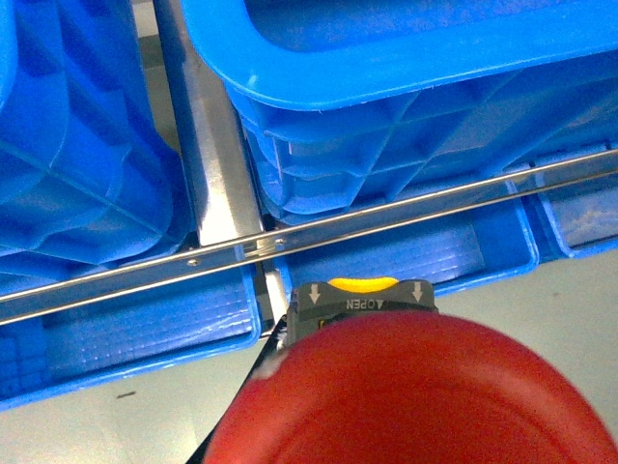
The distance between the camera and pixel (205, 314) comes out to seventy-three centimetres.
From where the picture was taken, pixel (527, 160) is about twenty-four centimetres away.
The segment joining pixel (205, 314) and pixel (226, 205) has a length of fifty-four centimetres.
Depth-wise, of pixel (444, 374) and pixel (226, 205), the nearer is pixel (444, 374).
Straight-line distance, pixel (53, 101) to pixel (444, 374): thirteen centimetres.
